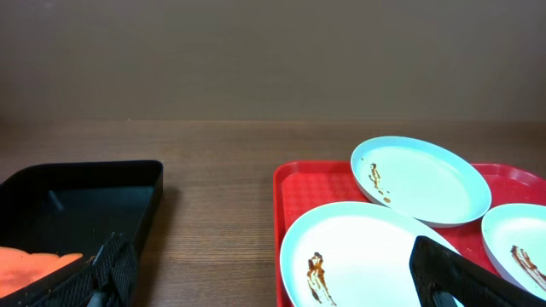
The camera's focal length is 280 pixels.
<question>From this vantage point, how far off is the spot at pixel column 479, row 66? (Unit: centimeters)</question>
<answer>58 centimeters.</answer>
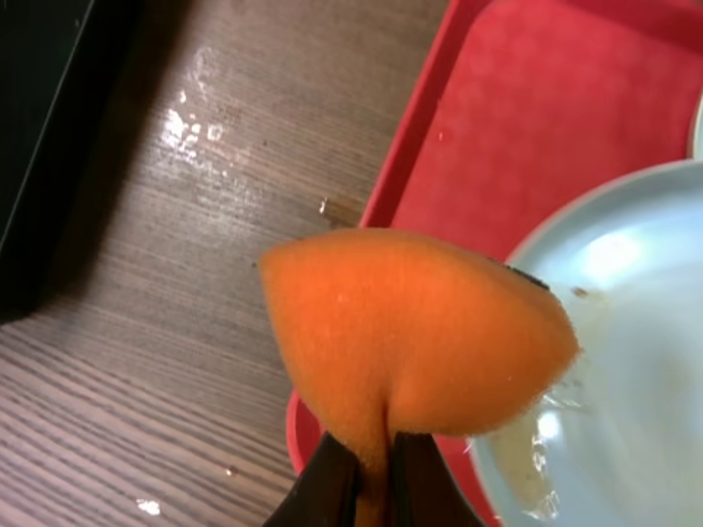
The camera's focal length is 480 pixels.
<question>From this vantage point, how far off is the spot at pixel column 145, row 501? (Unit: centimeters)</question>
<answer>25 centimeters.</answer>
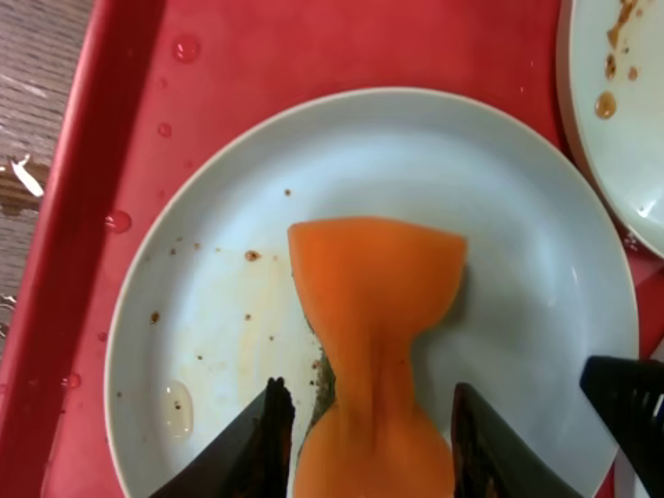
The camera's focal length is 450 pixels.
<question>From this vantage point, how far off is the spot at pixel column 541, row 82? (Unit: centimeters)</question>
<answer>17 centimeters.</answer>
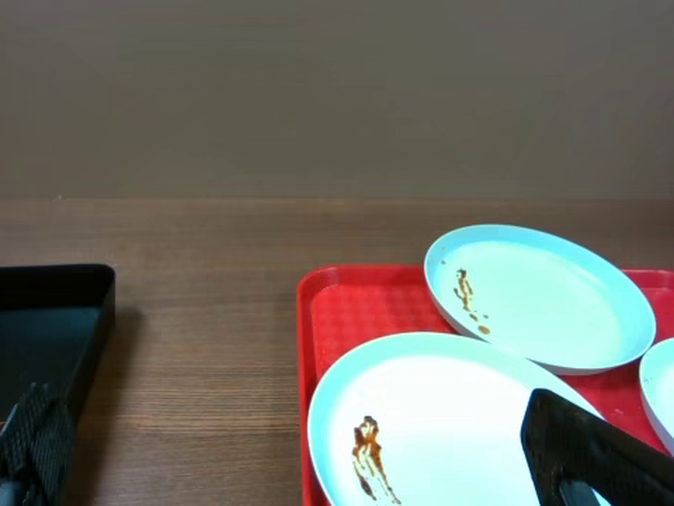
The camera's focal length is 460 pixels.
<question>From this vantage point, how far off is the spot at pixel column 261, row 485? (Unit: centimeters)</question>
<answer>26 centimeters.</answer>
